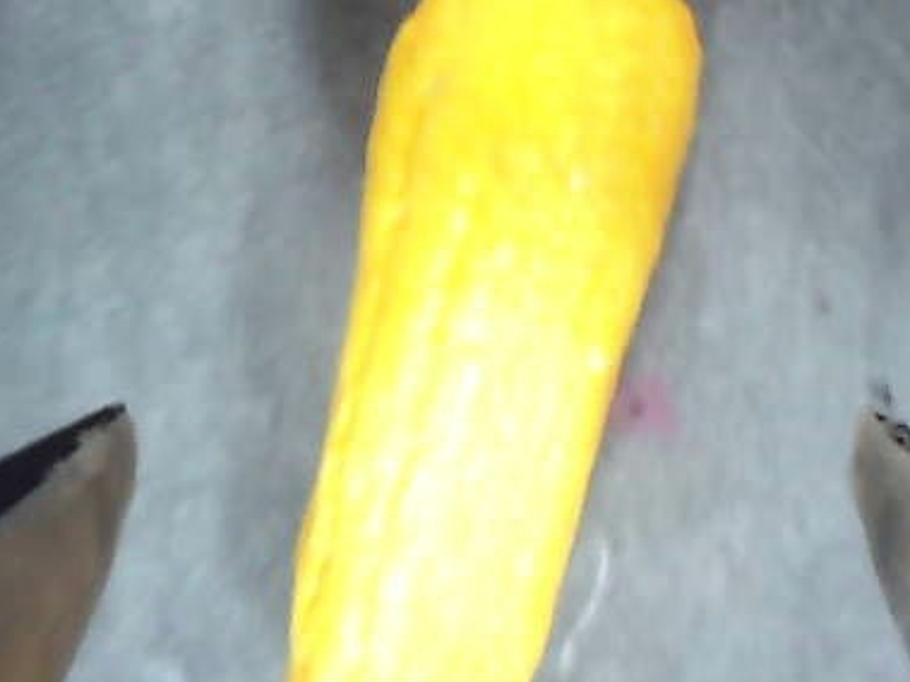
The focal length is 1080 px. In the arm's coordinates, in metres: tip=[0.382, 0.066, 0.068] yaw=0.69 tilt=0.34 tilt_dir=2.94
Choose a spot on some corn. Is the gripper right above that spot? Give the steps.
Corn: at (519, 255)
Spot straight below the gripper: (547, 445)
Offset right in the picture ≈ -0.004 m
Offset up in the picture ≈ 0.025 m
Picture right, in the arm's axes = (cos(yaw), sin(yaw)) = (cos(0.69), sin(0.69)) = (0.771, 0.637)
Picture up, in the arm's axes = (-sin(yaw), cos(yaw)) = (-0.637, 0.771)
Move = offset right · picture right + offset up · picture up = -0.004 · (0.771, 0.637) + 0.025 · (-0.637, 0.771) = (-0.019, 0.017) m
Goal = tip + move = (0.382, 0.066) + (-0.019, 0.017) = (0.363, 0.083) m
Length of the move = √((-0.019)² + 0.017²) = 0.025 m
Lined up (within 0.02 m)? 0.025 ≥ 0.02, so no
